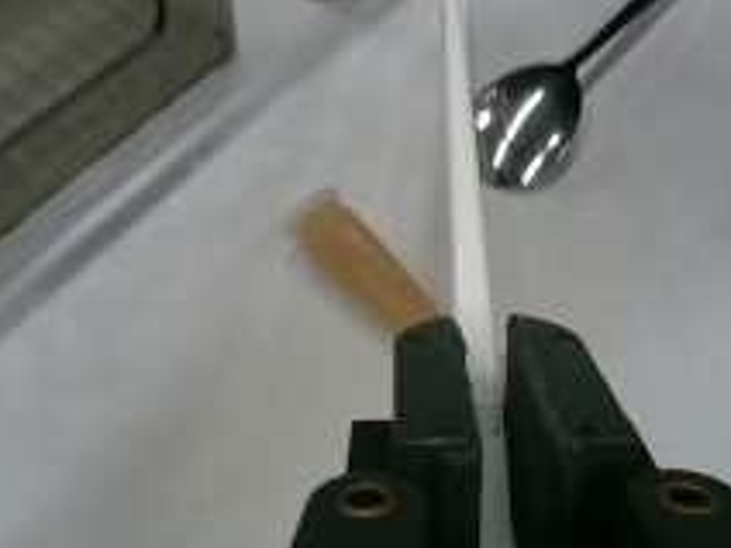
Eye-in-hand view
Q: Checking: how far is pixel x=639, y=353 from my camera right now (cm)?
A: 22.7
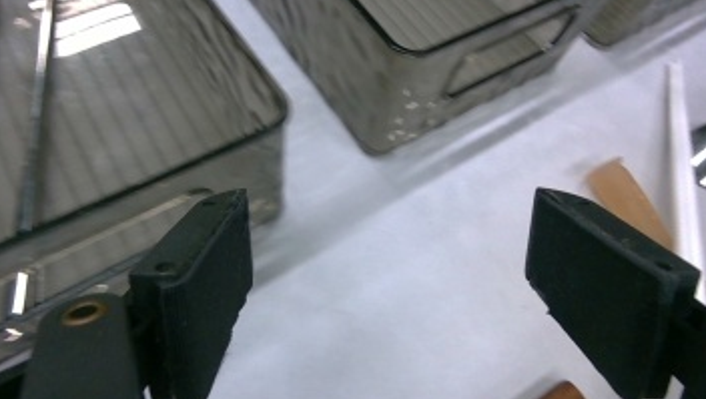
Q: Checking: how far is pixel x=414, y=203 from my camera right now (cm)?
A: 22.1
